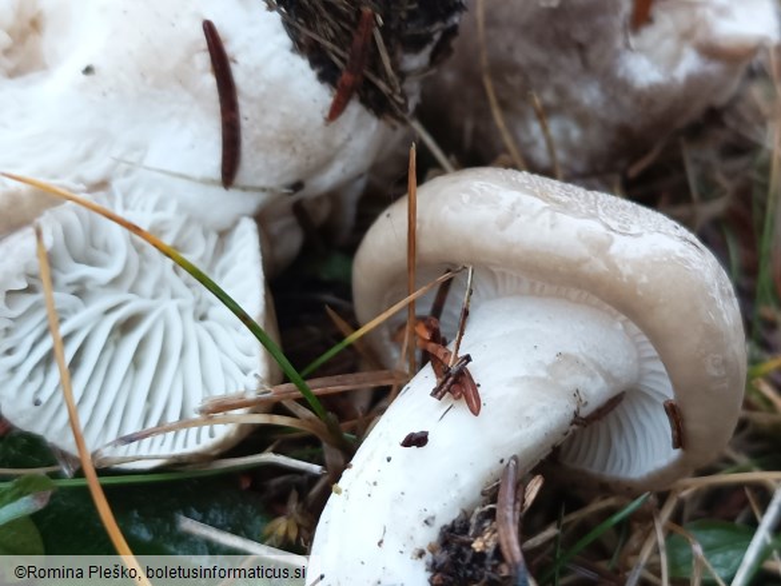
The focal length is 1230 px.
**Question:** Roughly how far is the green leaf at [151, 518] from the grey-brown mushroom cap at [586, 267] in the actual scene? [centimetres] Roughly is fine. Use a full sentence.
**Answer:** Measured in 3D, the distance from the green leaf at [151, 518] to the grey-brown mushroom cap at [586, 267] is 7 cm.

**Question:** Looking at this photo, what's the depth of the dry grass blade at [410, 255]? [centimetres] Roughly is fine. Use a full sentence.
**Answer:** The range from the camera to the dry grass blade at [410, 255] is 17 cm.

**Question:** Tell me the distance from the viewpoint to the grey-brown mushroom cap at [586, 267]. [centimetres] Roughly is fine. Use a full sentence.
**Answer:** In camera coordinates, the grey-brown mushroom cap at [586, 267] has a depth of 15 cm.

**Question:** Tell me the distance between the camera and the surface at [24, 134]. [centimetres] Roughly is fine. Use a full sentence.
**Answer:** The surface at [24, 134] appears at a camera distance of 16 cm.

